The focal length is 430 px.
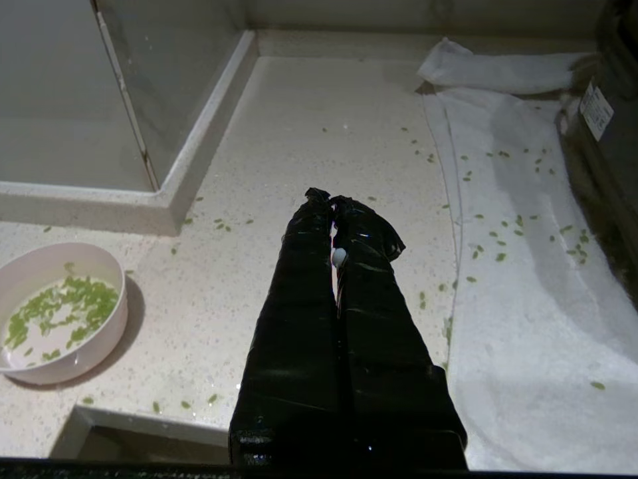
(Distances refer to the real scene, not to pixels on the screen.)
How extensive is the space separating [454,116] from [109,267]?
1.483 ft

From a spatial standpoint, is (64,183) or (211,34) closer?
(64,183)

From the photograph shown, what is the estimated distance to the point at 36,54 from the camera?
12.37 inches

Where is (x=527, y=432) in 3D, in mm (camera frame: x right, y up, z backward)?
(140, -130, -302)

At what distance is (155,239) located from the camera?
0.423m

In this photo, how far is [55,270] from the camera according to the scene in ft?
1.177

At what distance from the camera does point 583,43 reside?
66.0cm

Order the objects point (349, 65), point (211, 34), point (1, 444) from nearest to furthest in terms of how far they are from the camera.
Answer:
point (1, 444), point (211, 34), point (349, 65)

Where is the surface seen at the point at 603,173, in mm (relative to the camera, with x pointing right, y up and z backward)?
(256, 60, -410)

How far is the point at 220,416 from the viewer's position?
1.003 feet

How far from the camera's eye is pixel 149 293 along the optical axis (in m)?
0.378

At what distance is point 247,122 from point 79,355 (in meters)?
0.373

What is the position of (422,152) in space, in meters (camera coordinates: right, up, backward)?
(0.122, 0.104, -0.530)

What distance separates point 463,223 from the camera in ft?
1.455

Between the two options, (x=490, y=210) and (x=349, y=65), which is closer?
(x=490, y=210)

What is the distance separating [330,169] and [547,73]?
0.344 m

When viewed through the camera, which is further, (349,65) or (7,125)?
(349,65)

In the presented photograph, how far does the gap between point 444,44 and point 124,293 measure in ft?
1.783

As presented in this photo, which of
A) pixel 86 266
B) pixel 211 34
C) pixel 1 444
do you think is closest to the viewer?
pixel 1 444

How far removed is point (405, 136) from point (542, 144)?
157mm

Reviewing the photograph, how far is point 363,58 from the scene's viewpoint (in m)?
0.697

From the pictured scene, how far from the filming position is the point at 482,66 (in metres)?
0.623

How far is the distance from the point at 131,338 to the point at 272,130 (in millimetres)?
321
